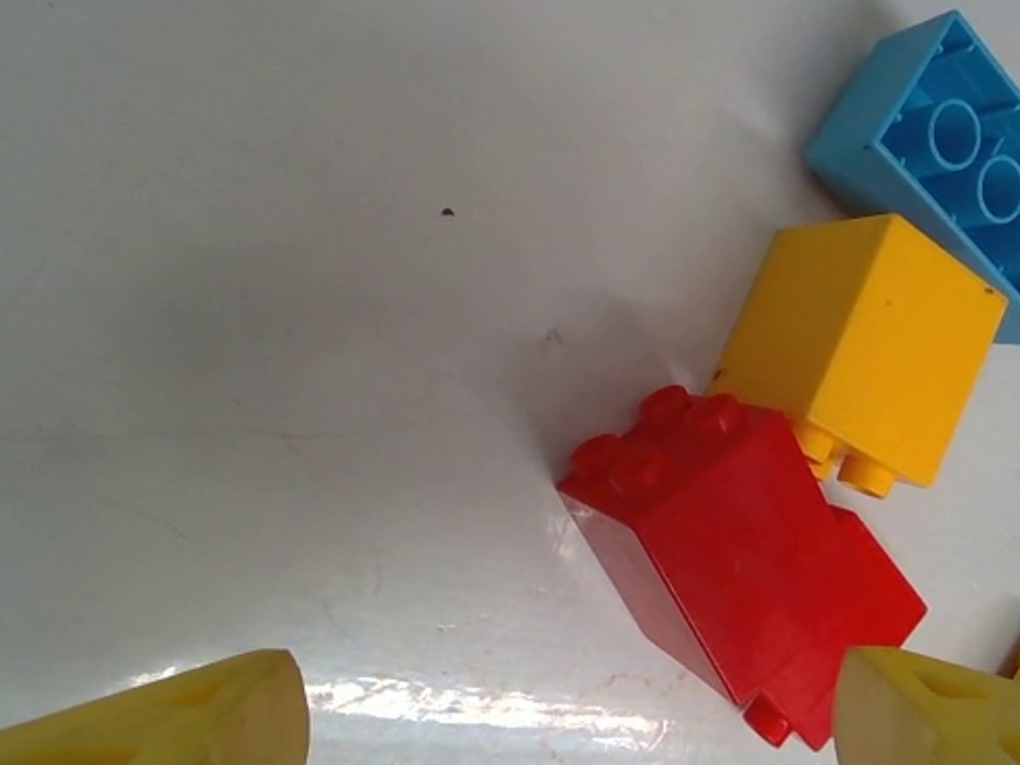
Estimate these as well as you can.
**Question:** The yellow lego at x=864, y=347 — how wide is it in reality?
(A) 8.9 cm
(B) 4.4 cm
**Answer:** (B) 4.4 cm

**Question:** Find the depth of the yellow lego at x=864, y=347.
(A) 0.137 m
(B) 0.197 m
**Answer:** (A) 0.137 m

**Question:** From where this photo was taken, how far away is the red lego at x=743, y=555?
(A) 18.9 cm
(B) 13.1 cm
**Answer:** (B) 13.1 cm

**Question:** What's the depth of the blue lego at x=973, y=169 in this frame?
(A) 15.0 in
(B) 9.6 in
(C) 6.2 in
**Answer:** (C) 6.2 in

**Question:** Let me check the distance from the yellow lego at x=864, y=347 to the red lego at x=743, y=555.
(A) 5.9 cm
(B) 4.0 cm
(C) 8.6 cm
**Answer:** (B) 4.0 cm

